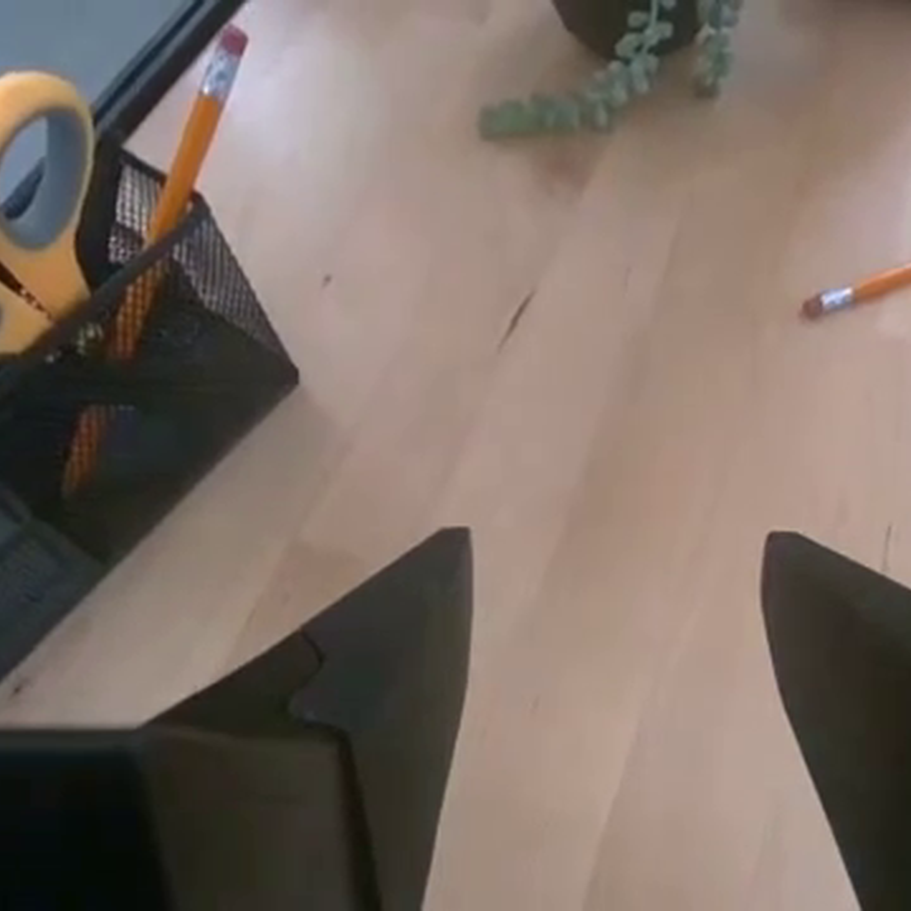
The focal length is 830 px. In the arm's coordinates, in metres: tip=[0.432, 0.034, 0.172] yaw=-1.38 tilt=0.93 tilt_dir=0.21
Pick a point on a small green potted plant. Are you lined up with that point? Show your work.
Small green potted plant: pixel (638, 39)
Where the gripper would land if it went straight down: (592, 812)
Offset right in the picture ≈ 0.031 m
Offset up in the picture ≈ 0.323 m
Picture right, in the arm's axes = (cos(yaw), sin(yaw)) = (cos(-1.38), sin(-1.38)) = (0.190, -0.982)
Picture up, in the arm's axes = (-sin(yaw), cos(yaw)) = (0.982, 0.190)
Move = offset right × picture right + offset up × picture up = 0.031 × (0.190, -0.982) + 0.323 × (0.982, 0.190) = (0.323, 0.031) m
New position = tip + move = (0.432, 0.034) + (0.323, 0.031) = (0.755, 0.065) m
Length of the move = √(0.323² + 0.031²) = 0.324 m
Lined up (within 0.02 m)? 0.324 ≥ 0.02, so no
